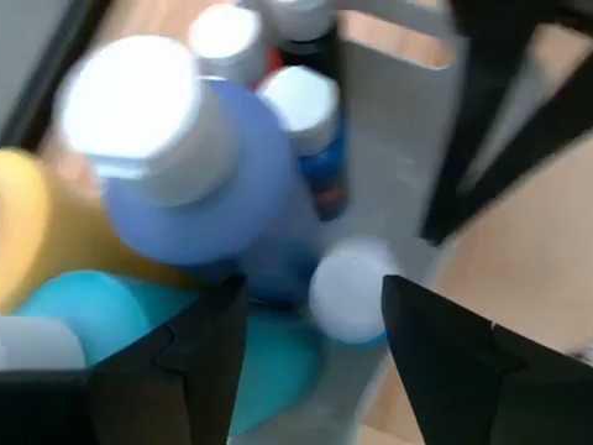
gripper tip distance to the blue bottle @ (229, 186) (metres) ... 0.042
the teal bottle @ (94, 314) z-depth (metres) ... 0.084
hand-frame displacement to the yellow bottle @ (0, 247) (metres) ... left: 0.073, up: 0.020, back: 0.015
